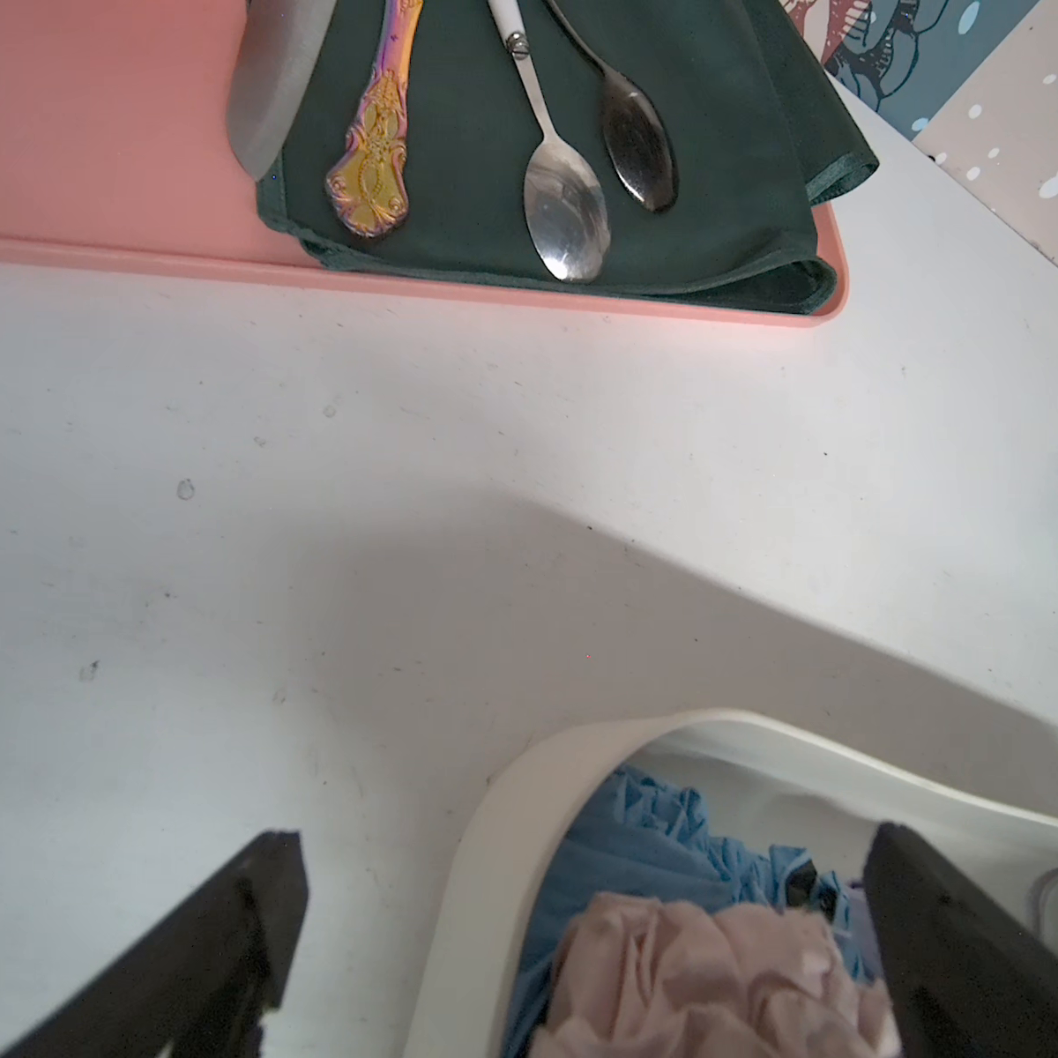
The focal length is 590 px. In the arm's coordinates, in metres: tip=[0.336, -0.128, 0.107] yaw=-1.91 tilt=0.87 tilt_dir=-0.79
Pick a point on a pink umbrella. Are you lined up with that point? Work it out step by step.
Pink umbrella: pixel (712, 972)
Where the gripper would land if lowered vertically: (443, 785)
Gap right in the image ≈ 0.020 m
Gap up in the image ≈ -0.018 m
Image right, in the arm's axes = (cos(yaw), sin(yaw)) = (cos(-1.91), sin(-1.91)) = (-0.333, -0.943)
Image up, in the arm's axes = (-sin(yaw), cos(yaw)) = (0.943, -0.333)
Move = gap right × image right + gap up × image up = 0.020 × (-0.333, -0.943) + (-0.018) × (0.943, -0.333) = (-0.024, -0.013) m
Goal = tip + move = (0.336, -0.128) + (-0.024, -0.013) = (0.312, -0.141) m
Distance to move = √((-0.024)² + (-0.013)²) = 0.027 m
Lined up (within 0.02 m)? 0.027 ≥ 0.02, so no
